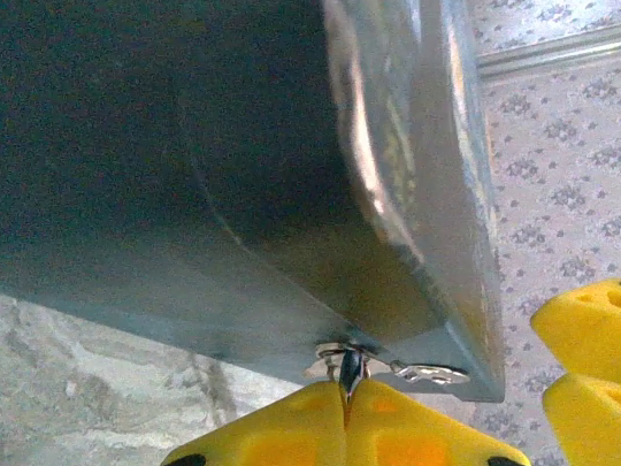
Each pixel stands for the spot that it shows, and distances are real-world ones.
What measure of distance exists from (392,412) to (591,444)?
0.08 metres

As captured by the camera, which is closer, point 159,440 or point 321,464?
point 321,464

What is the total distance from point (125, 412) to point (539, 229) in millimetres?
729

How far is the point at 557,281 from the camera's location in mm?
677

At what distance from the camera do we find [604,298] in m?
0.16

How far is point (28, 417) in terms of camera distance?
0.279ft

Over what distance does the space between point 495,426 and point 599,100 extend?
54.6 centimetres

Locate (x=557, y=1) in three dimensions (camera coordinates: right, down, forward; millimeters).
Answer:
(362, -340, 639)

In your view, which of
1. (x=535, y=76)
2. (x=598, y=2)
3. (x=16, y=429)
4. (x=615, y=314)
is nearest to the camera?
(x=16, y=429)

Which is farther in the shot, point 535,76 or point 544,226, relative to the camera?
point 535,76

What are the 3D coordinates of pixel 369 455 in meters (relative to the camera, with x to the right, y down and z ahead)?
(0.008, 0.032, 0.063)

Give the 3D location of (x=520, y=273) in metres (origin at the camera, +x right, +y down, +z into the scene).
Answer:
(0.338, 0.065, 0.703)

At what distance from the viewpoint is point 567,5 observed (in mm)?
643

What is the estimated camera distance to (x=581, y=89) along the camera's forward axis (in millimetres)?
716

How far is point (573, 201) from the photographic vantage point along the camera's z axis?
69.0 centimetres

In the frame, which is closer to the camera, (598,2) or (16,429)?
(16,429)

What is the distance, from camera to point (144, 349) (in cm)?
11.1

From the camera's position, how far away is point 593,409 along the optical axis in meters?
0.12

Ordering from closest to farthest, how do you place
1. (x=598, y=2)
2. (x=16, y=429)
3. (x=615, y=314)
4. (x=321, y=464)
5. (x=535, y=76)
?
(x=321, y=464), (x=16, y=429), (x=615, y=314), (x=598, y=2), (x=535, y=76)

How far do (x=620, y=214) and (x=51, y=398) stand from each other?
775 mm

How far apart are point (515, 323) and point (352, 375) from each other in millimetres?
689

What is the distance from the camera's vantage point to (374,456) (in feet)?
0.21
